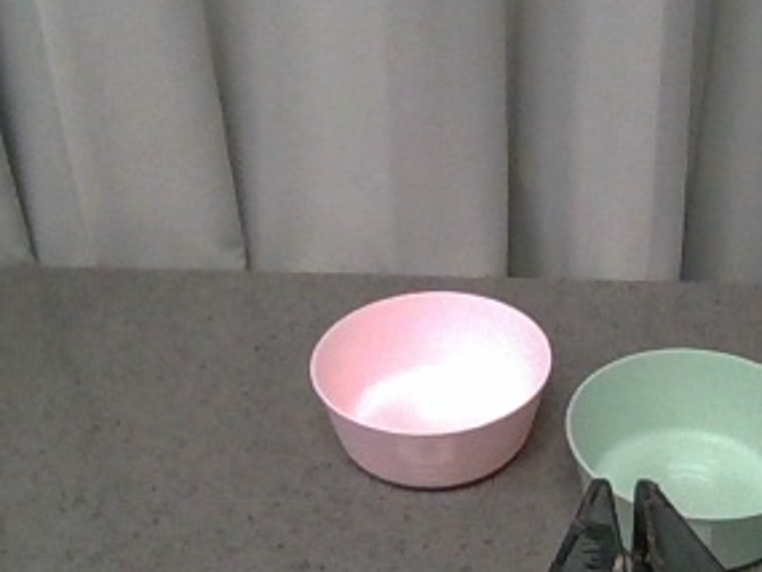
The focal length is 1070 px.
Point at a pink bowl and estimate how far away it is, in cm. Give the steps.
Pixel: (431, 378)
Edge pixels: (316, 390), (541, 390)
Span in pixels = 541 − 316 = 225 px
True span ≈ 11.3 cm
Distance = focal length × true span / span in pixels = 1070 × 11.3 / 225 = 53.7 cm
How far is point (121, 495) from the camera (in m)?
0.516
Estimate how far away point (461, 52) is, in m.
0.615
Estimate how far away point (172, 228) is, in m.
0.689
